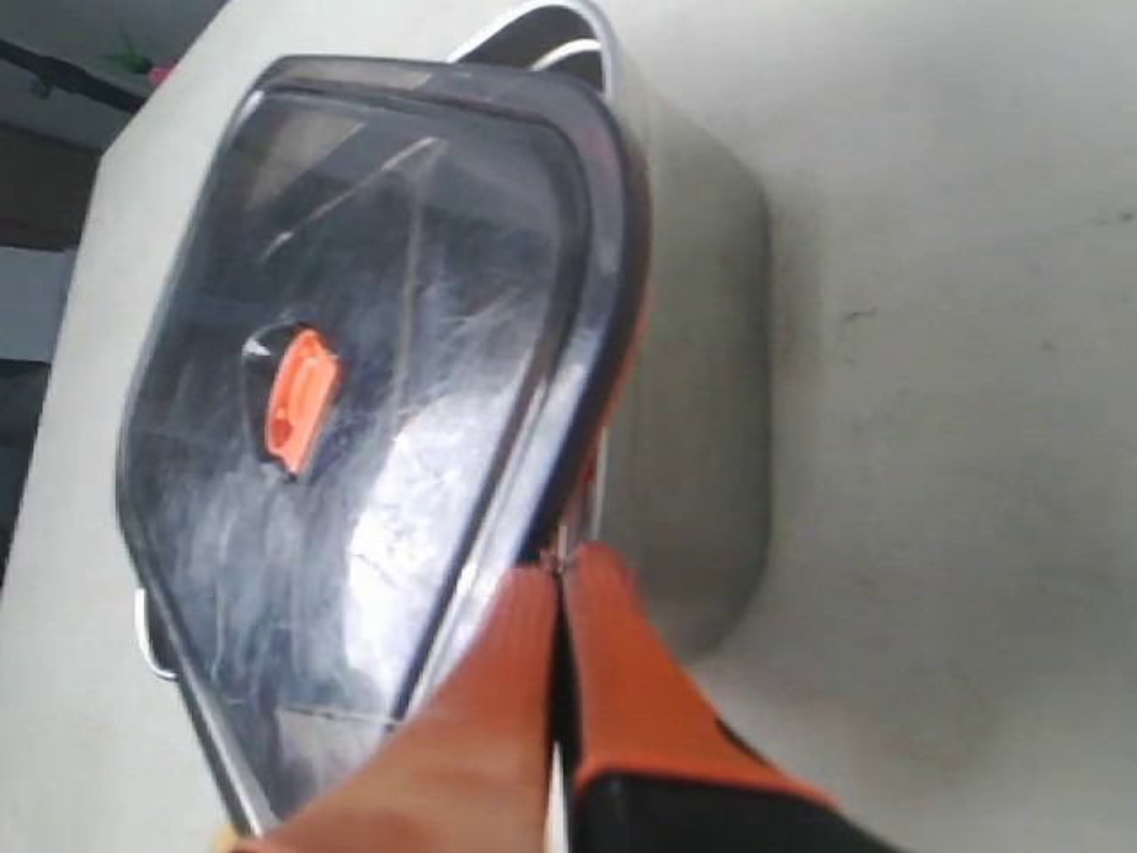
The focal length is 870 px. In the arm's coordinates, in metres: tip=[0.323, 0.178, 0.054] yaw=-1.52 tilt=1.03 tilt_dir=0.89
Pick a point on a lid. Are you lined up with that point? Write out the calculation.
Lid: pixel (384, 354)
Spot straight below the gripper: (863, 624)
Error right in the image ≈ -0.047 m
Error up in the image ≈ 0.047 m
Image right, in the arm's axes = (cos(yaw), sin(yaw)) = (cos(-1.52), sin(-1.52)) = (0.051, -0.999)
Image up, in the arm's axes = (-sin(yaw), cos(yaw)) = (0.999, 0.051)
Move = error right * image right + error up * image up = -0.047 * (0.051, -0.999) + 0.047 * (0.999, 0.051) = (0.045, 0.049) m
Target = tip + move = (0.323, 0.178) + (0.045, 0.049) = (0.368, 0.227) m
Length of the move = sqrt(0.045^2 + 0.049^2) = 0.067 m
Lined up (within 0.02 m)? 0.067 >= 0.02, so no
